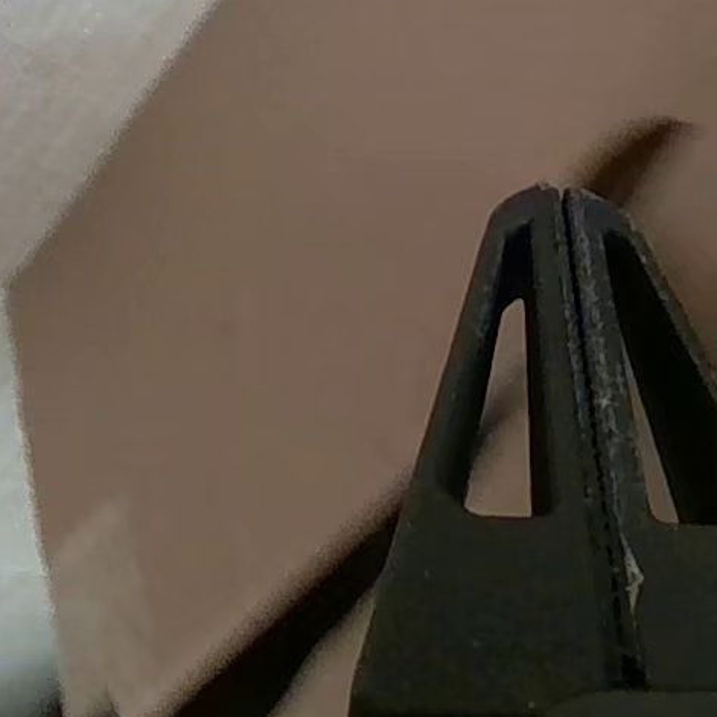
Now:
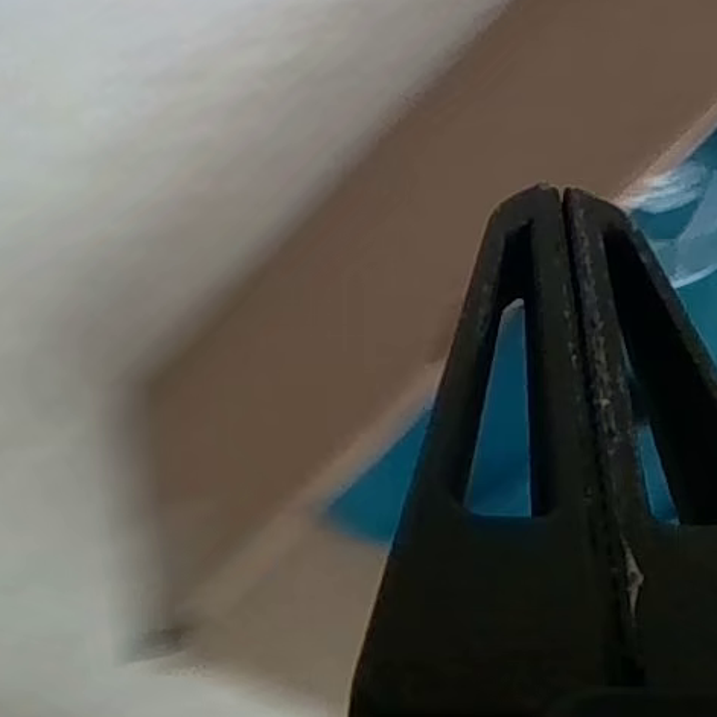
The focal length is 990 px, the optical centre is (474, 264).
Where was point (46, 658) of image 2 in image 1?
out of view
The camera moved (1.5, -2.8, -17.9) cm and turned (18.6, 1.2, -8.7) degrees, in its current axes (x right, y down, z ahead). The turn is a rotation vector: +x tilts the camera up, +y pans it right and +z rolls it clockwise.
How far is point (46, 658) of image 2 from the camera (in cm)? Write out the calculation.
Same point in image 1: out of view, so can't triangulate
Depth ≈ 43.7 cm
